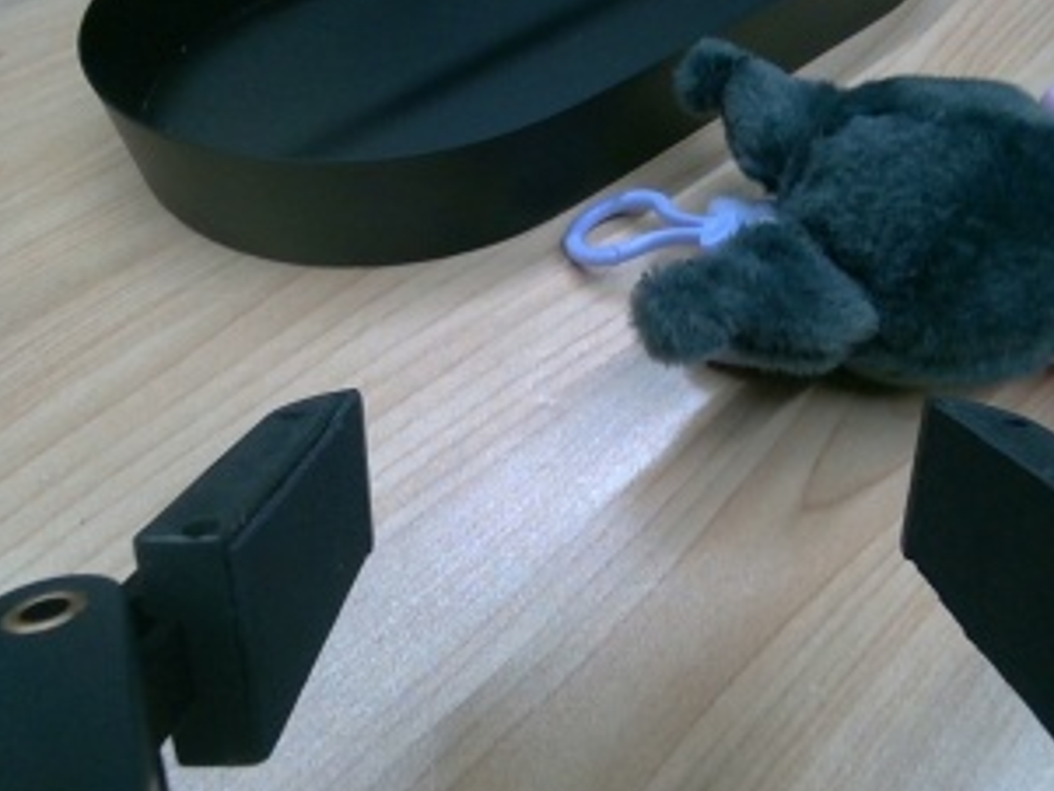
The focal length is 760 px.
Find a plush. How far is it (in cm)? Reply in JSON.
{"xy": [922, 271], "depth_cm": 13.0}
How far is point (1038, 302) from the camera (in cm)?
12.9
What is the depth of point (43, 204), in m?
0.200
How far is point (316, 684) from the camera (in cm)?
12.6
